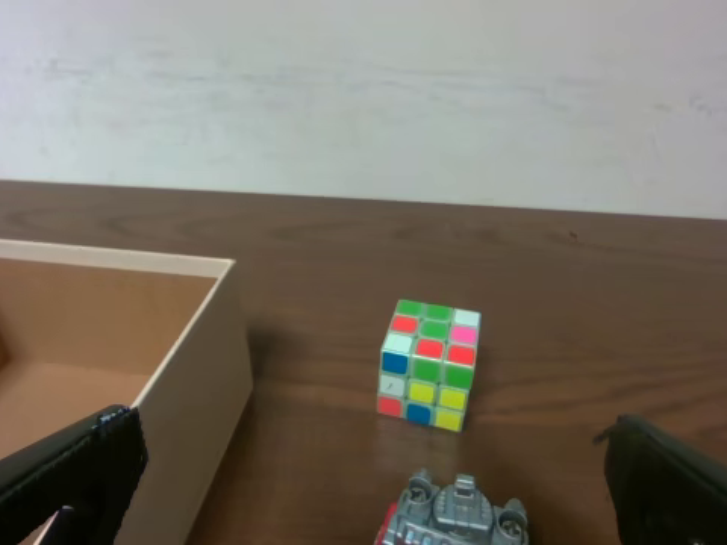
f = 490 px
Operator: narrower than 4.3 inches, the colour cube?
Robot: Yep
